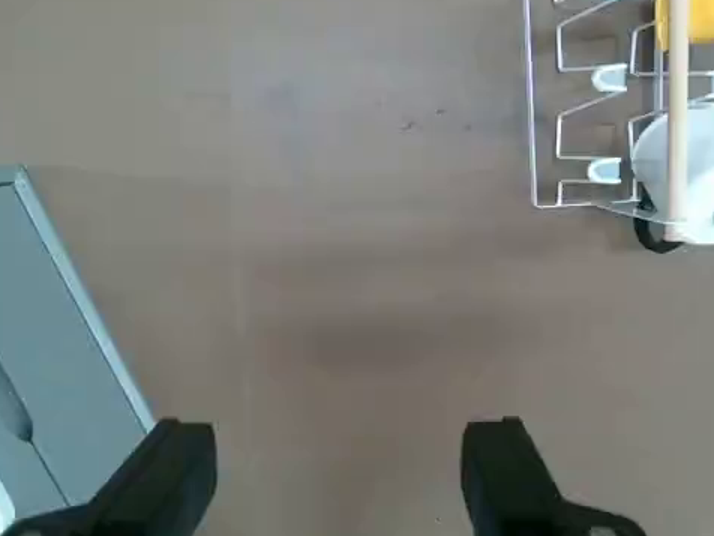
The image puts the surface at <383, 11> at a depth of 557 millimeters.
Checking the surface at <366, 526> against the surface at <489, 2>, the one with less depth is the surface at <489, 2>.
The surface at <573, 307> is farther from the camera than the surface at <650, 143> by 123 millimeters.
